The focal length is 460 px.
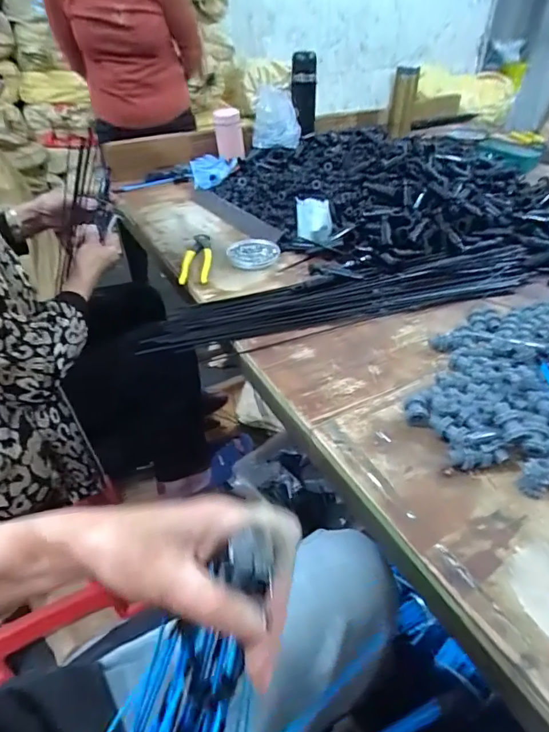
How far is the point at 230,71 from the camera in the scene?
6.356 feet

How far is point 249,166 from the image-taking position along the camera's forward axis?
1.111m

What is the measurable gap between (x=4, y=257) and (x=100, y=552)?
1.708 feet

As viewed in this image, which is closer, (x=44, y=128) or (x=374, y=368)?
(x=374, y=368)

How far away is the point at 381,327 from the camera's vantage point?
24.60 inches

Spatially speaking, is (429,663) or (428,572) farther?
(429,663)

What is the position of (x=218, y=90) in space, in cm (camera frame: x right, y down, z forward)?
(-23.6, -116.7, 192.8)

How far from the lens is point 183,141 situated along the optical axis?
3.644 feet

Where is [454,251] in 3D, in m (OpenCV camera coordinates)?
(0.294, -0.186, 0.740)

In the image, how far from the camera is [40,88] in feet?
6.172

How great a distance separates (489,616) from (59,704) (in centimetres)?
36.1

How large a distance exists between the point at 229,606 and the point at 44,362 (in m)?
0.496

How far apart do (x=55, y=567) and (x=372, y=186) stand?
2.538 feet

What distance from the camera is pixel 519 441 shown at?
17.00 inches

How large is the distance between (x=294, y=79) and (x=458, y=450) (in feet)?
3.402

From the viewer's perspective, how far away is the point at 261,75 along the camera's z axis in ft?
6.662

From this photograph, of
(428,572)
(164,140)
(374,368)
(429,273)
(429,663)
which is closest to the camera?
(428,572)

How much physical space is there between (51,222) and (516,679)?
36.91 inches

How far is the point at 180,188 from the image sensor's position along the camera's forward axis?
1051 millimetres

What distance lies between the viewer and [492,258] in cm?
72.4

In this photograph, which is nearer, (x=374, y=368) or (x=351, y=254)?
(x=374, y=368)

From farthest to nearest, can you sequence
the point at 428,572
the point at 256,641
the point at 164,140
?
the point at 164,140, the point at 428,572, the point at 256,641

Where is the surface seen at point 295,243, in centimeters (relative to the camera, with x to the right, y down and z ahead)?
(3.7, -21.4, 79.3)
